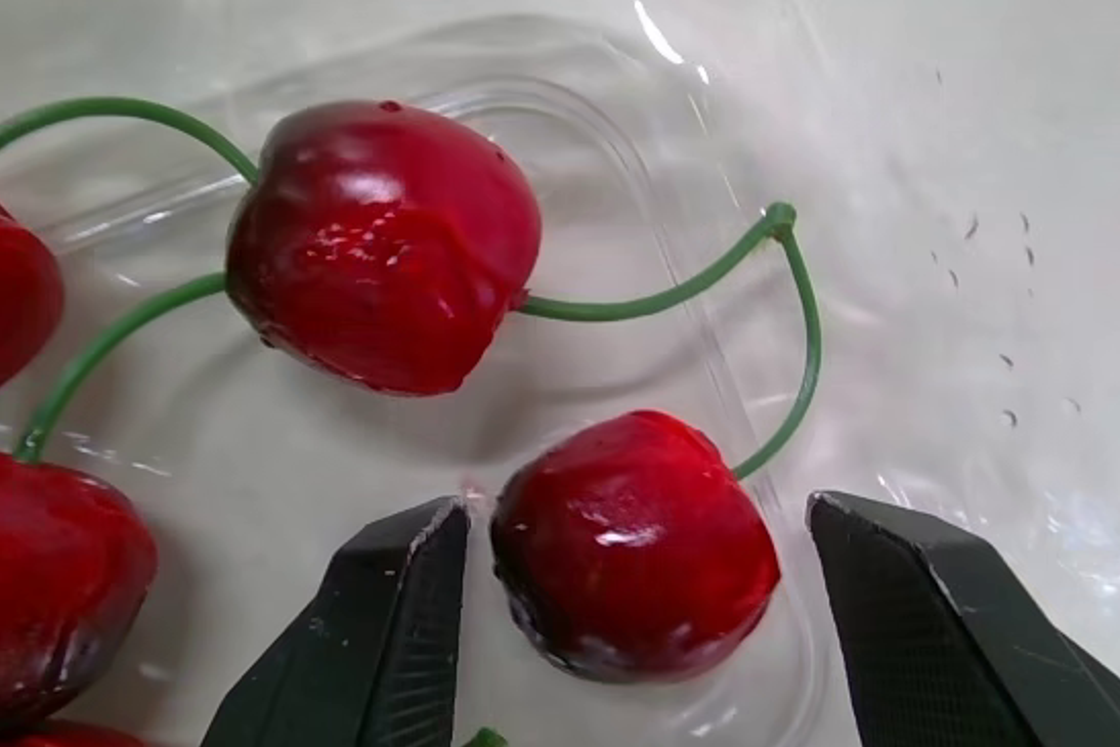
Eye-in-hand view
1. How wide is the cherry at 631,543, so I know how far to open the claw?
2.9 centimetres
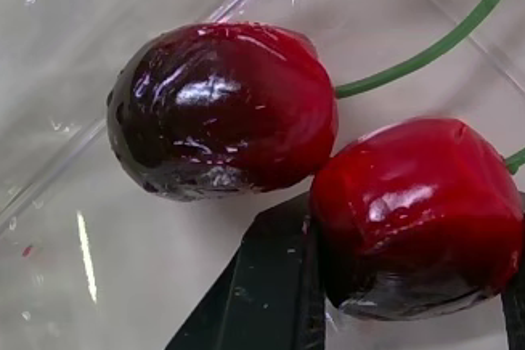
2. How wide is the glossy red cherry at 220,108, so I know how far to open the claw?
3.2 centimetres
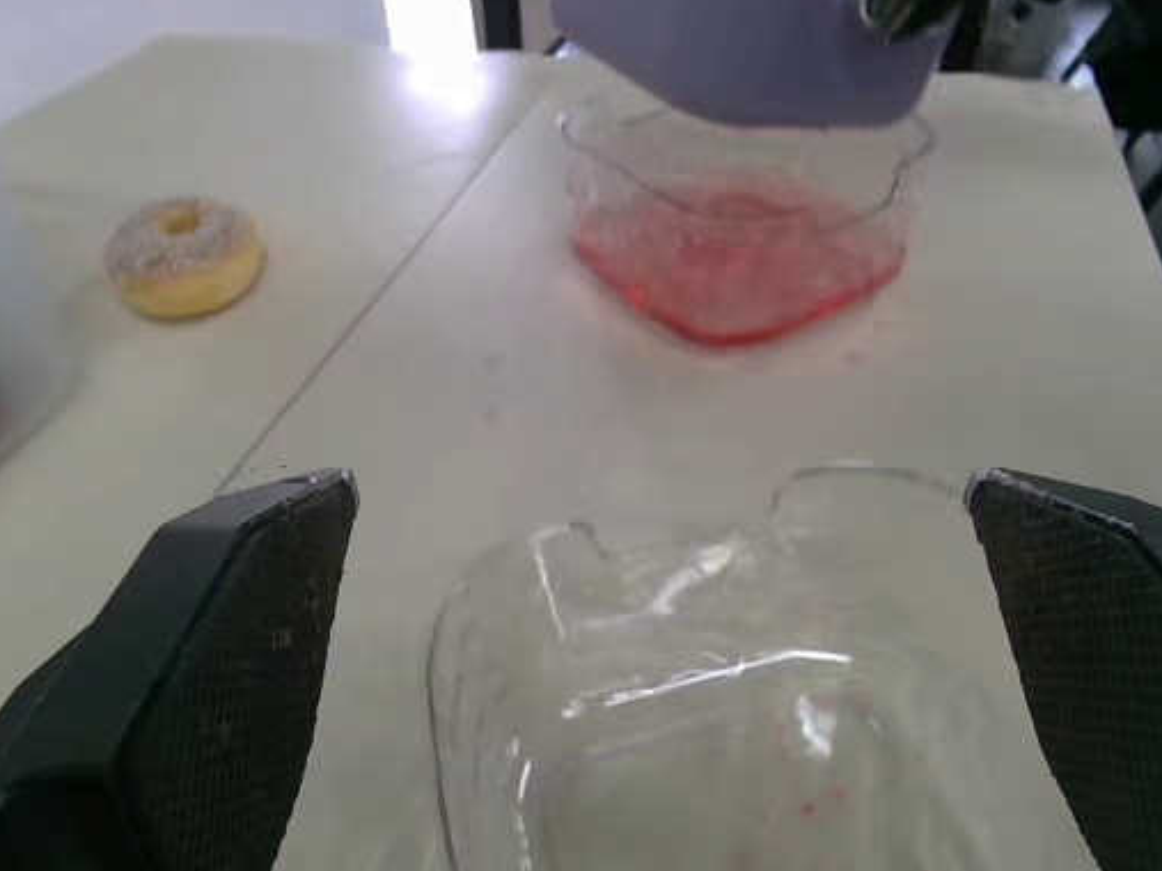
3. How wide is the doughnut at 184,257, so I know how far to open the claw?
7.4 centimetres
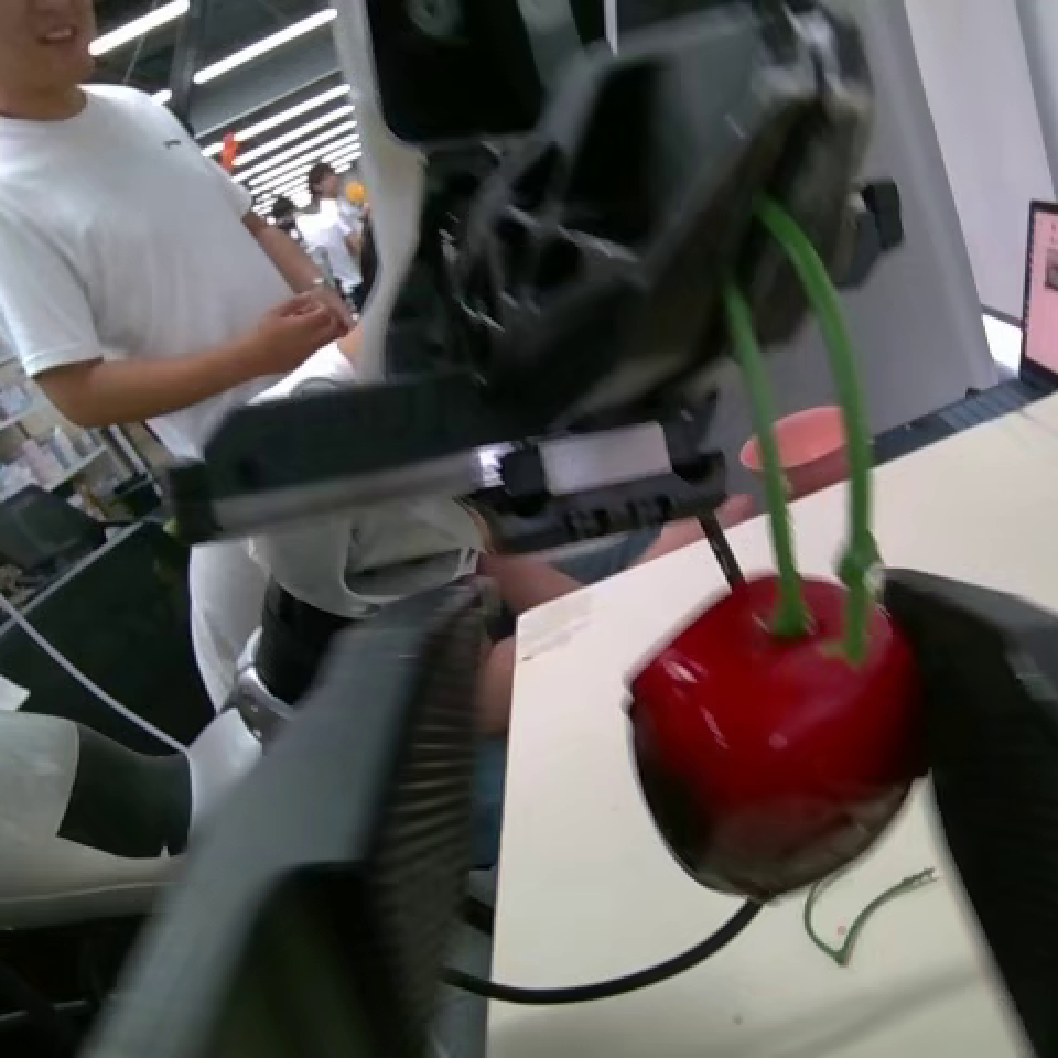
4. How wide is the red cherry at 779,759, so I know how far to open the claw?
3.1 centimetres
